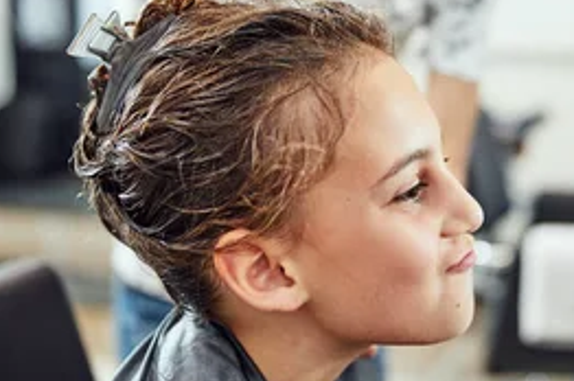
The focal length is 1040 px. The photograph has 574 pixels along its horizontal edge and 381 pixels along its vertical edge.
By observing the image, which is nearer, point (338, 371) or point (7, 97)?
point (338, 371)

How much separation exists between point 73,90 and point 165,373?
3.79 meters

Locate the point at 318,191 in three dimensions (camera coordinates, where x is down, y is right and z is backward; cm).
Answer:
(0, 2, -79)

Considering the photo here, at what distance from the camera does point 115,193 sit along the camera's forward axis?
0.83 metres

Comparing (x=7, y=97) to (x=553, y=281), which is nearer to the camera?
(x=553, y=281)

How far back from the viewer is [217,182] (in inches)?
30.6

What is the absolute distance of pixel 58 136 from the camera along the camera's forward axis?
4.39 meters

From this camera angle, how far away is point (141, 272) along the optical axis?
4.05 feet

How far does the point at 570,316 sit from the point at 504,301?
0.16m

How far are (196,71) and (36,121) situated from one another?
3681 millimetres

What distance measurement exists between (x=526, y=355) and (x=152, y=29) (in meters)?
1.61

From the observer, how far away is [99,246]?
13.0ft

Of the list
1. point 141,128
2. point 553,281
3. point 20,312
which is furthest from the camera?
point 553,281

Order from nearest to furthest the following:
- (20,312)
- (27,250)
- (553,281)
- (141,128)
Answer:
1. (141,128)
2. (20,312)
3. (553,281)
4. (27,250)

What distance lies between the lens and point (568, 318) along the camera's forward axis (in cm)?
221

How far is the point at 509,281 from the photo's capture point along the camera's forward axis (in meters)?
2.34

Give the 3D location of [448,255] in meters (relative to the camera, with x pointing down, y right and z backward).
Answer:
(0.05, 0.13, -0.81)

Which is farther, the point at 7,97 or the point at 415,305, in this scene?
the point at 7,97

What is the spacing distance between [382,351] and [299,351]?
0.47m

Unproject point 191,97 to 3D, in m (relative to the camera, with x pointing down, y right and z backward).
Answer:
(-0.07, -0.07, -0.77)

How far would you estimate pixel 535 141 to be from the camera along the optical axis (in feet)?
13.3

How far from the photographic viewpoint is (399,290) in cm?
80

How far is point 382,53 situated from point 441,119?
0.31 m
